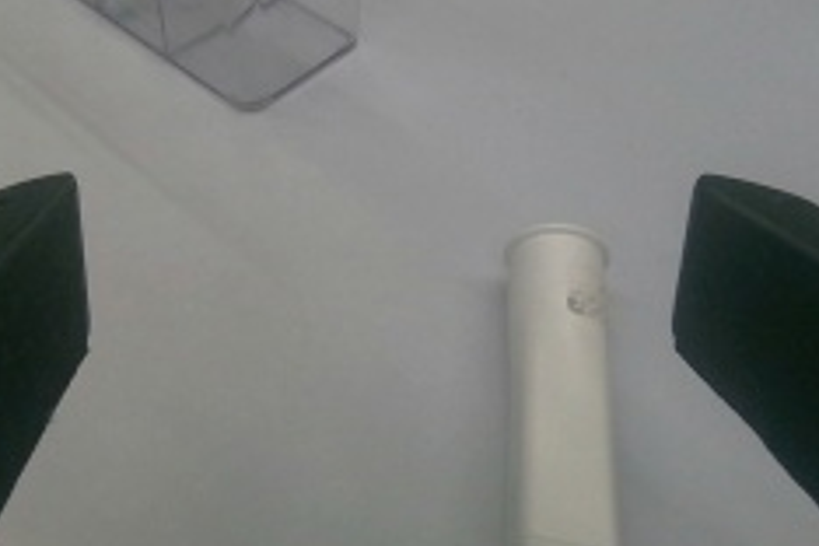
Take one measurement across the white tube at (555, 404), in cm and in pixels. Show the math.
True size ≈ 2.1 cm
Edges: (512, 404), (610, 404)
Apparent size = 610 − 512 = 98 px
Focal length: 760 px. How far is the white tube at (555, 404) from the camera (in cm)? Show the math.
Distance = focal length × true size / apparent size = 760 × 2.1 / 98 = 16.3 cm
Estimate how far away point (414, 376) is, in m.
0.19
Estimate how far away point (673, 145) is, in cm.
25.2
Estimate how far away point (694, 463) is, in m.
0.18
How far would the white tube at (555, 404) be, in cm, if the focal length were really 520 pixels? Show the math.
Distance = focal length × true size / apparent size = 520 × 2.1 / 98 = 11.1 cm
